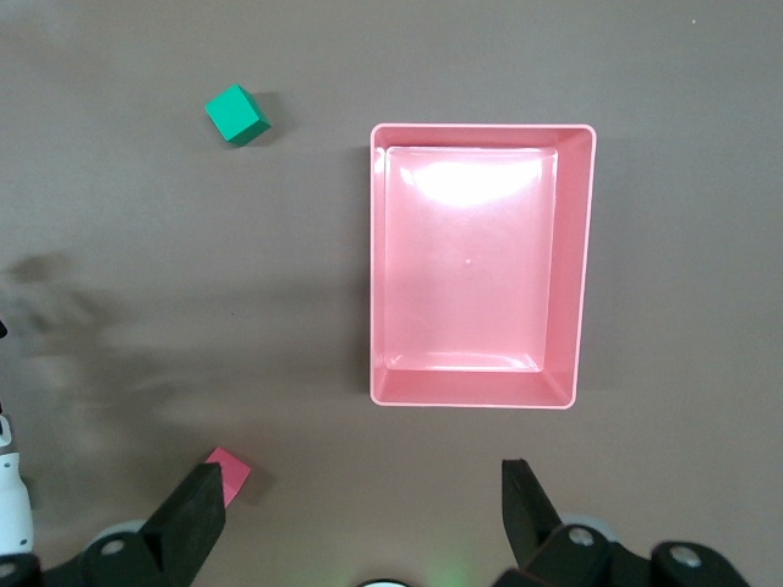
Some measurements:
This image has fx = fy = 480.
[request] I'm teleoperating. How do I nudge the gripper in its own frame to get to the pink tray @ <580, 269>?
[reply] right: 22.4 cm, then up: 4.5 cm, then forward: 37.5 cm
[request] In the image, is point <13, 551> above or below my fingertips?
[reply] below
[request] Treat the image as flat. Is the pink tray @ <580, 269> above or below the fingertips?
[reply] above
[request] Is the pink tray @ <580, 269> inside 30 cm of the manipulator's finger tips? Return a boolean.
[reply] false
